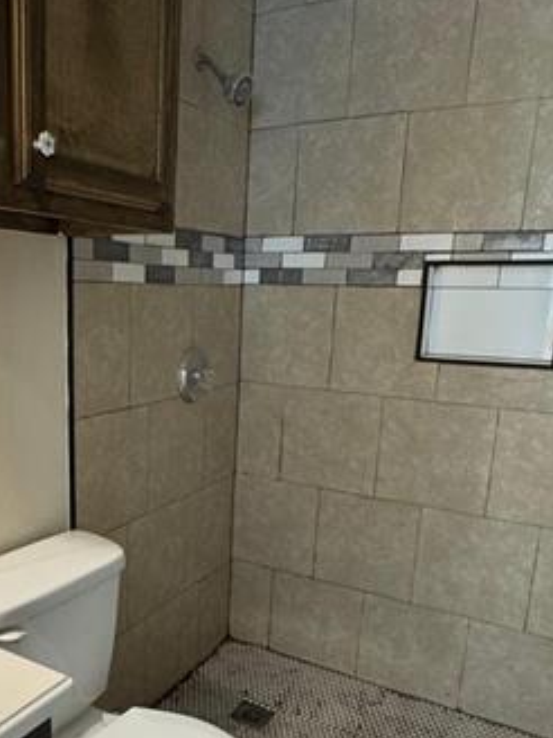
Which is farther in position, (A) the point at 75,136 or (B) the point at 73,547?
(B) the point at 73,547

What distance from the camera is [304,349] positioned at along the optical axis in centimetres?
219

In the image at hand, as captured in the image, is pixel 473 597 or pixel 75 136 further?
pixel 473 597

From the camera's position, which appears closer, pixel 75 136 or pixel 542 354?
pixel 75 136

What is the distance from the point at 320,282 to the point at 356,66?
22.3 inches

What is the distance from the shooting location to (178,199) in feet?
6.12

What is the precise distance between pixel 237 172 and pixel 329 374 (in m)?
0.65

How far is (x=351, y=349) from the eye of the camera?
7.02 ft

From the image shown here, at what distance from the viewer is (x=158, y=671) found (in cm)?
196

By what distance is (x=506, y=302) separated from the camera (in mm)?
1976

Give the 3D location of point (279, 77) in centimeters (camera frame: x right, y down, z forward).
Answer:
(-2, -81, 216)

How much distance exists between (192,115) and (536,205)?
88 centimetres

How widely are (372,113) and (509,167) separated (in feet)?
1.28

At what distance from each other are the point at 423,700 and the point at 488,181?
4.78 ft

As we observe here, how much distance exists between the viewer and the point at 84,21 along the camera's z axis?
108 cm

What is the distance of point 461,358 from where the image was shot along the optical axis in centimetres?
203

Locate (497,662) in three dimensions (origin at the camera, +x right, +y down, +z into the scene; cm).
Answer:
(60, 83, 203)

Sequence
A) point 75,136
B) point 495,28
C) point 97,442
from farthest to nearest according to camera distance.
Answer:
point 495,28, point 97,442, point 75,136

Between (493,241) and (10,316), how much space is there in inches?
49.0

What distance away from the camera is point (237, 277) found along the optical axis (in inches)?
86.8

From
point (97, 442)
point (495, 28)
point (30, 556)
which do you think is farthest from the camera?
point (495, 28)

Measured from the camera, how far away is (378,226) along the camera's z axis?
2.09 metres

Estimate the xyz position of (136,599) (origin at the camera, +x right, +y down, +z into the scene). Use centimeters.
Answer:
(-39, 63, 183)
